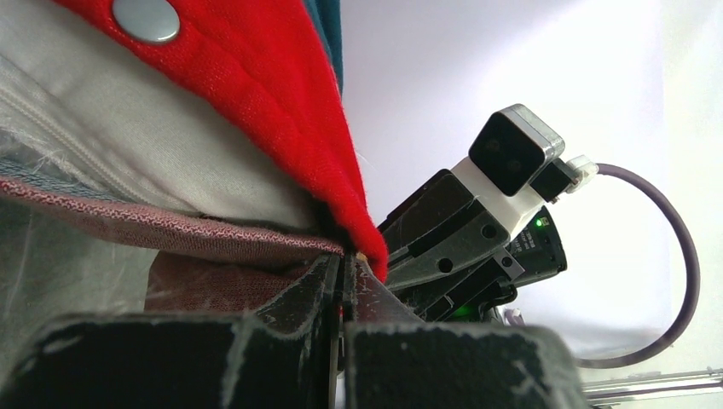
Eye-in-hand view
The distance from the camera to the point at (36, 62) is 4in.
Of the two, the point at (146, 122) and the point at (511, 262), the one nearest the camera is the point at (146, 122).
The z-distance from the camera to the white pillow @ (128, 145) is 5in.
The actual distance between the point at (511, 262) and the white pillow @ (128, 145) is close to 8in.
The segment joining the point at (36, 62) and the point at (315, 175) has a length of 3in.
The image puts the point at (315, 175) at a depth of 5in.
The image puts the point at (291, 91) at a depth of 5in.
